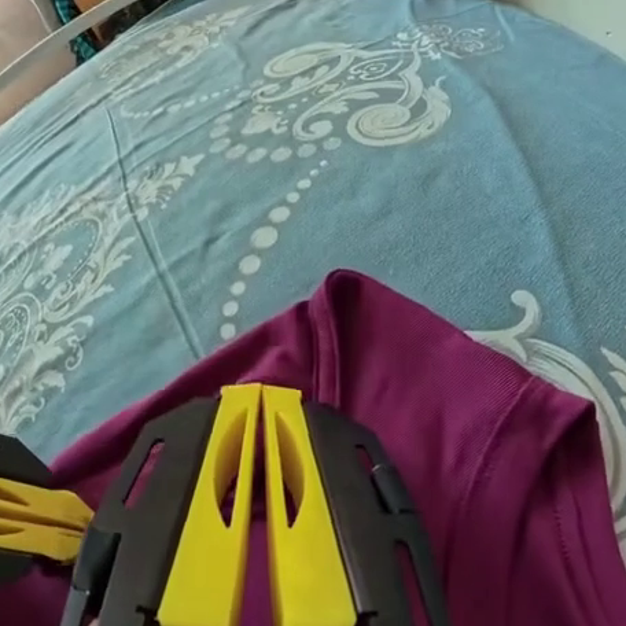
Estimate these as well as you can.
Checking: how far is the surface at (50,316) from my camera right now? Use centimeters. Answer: About 28 cm
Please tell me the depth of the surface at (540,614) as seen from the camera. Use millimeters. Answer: About 121 mm
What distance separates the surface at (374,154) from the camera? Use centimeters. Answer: About 29 cm
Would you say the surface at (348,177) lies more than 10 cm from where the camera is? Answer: Yes
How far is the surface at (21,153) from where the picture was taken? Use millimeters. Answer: About 496 mm
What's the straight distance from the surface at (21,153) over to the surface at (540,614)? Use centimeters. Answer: About 79 cm
